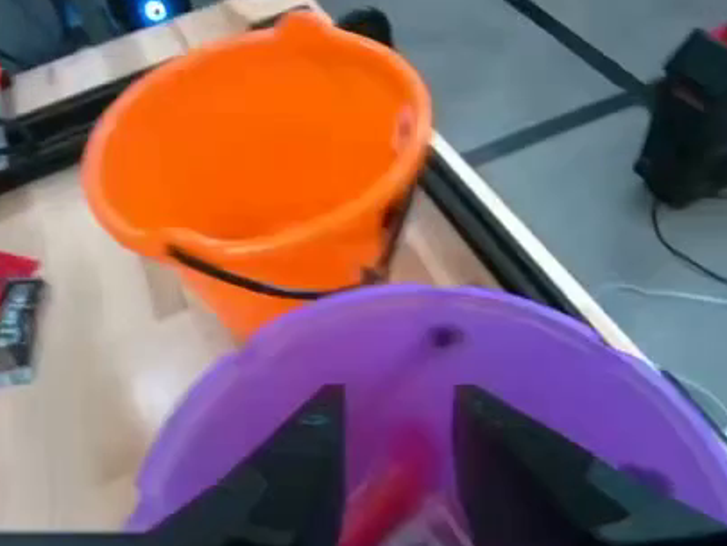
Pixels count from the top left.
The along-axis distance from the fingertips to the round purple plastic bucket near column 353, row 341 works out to 11.0 cm.
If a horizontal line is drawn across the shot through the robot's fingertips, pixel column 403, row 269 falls above it.
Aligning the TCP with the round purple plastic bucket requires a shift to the left.
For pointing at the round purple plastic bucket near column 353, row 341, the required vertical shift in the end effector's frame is down.
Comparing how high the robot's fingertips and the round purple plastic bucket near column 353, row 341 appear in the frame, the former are lower.
